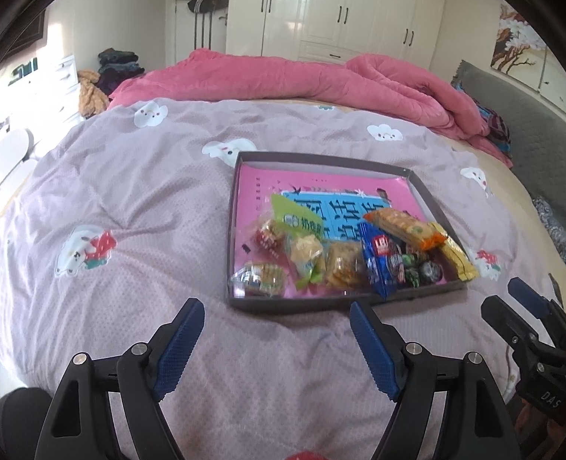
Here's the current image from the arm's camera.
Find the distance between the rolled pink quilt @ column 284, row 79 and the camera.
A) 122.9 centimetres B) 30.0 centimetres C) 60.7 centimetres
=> C)
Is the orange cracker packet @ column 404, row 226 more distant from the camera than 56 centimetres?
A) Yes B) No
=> B)
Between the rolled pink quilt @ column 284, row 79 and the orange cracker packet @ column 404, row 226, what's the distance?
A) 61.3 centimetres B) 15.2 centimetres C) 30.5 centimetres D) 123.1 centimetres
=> A)
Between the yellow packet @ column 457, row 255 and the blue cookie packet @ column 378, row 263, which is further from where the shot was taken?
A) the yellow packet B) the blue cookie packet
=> A)
